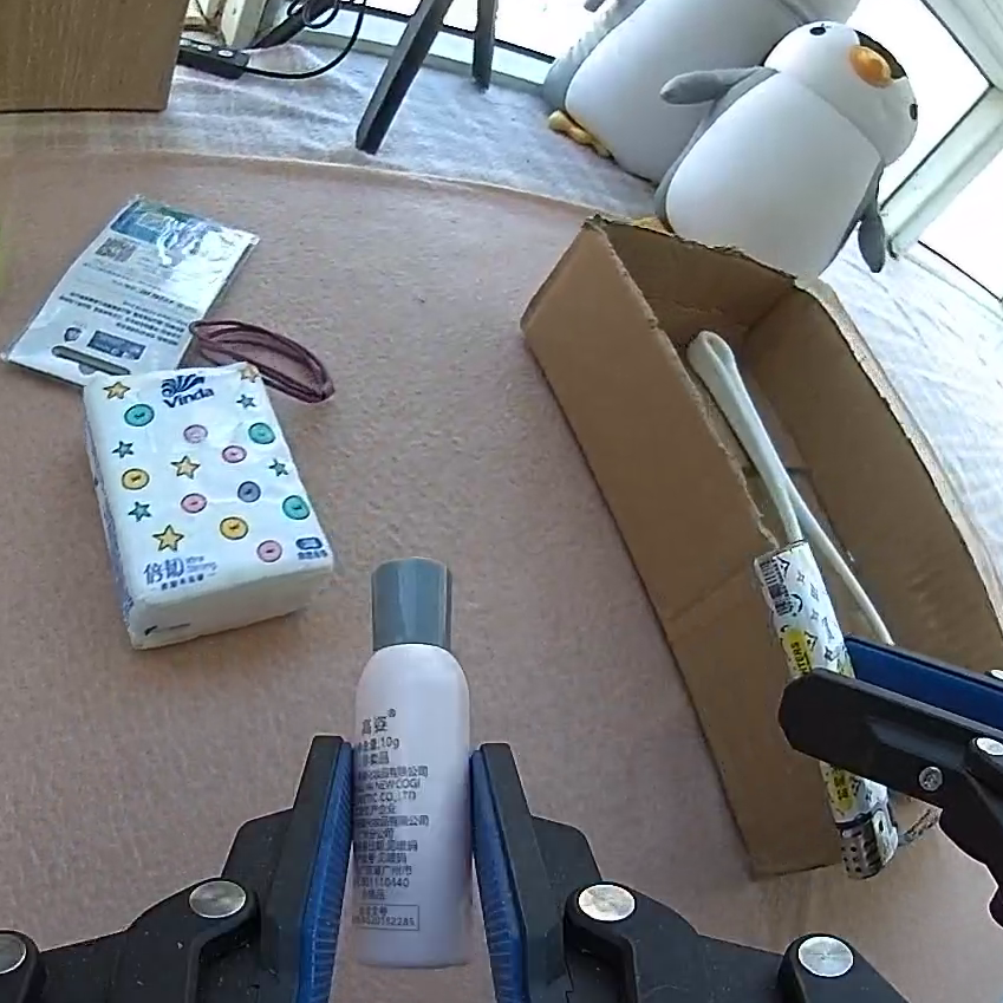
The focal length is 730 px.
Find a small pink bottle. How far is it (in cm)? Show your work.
Pixel: (410, 709)
Endpoints: (353, 763), (468, 763)
Apparent size = 468 - 353 = 115 px
True size ~ 1.9 cm
Depth = focal length * true size / apparent size = 730 * 1.9 / 115 = 12.1 cm
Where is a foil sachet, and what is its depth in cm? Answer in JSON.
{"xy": [136, 284], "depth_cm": 23.4}
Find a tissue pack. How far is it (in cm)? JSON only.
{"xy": [201, 508], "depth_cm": 18.0}
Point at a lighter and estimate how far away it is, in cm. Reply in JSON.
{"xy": [803, 614], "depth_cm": 15.0}
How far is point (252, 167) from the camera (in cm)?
30.5
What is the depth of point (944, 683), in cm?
13.5
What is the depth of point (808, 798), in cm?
19.8
